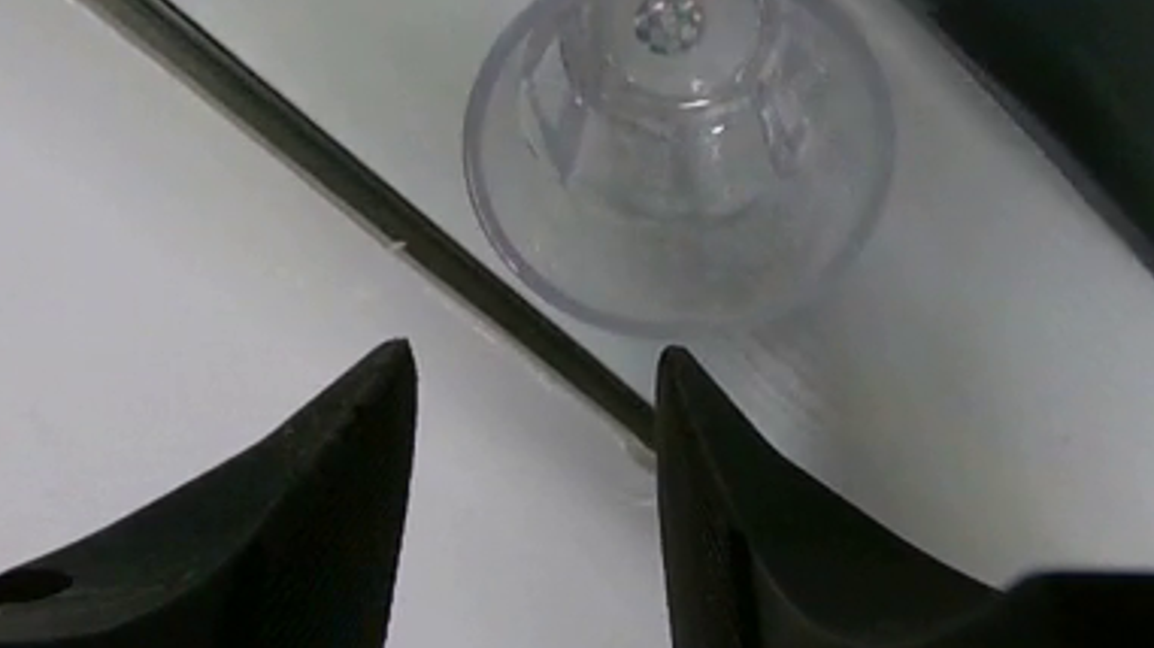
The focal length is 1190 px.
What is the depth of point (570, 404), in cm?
27.6
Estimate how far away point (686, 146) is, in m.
0.247
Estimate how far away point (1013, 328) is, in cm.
26.4
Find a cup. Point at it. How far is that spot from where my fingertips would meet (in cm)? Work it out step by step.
Where the fingertips would meet: pixel (531, 371), depth ≈ 14.9 cm
Cup: pixel (679, 143), depth ≈ 24.7 cm
Ahead = object depth - fingertip depth = 24.7 - 14.9 = 9.8 cm
Right of the fingertips ≈ 2.7 cm
Down from the fingertips ≈ -3.5 cm
Distance = √(ahead² + right² + down²) = √(9.8² + 2.7² + (-3.5)²) = 10.8 cm
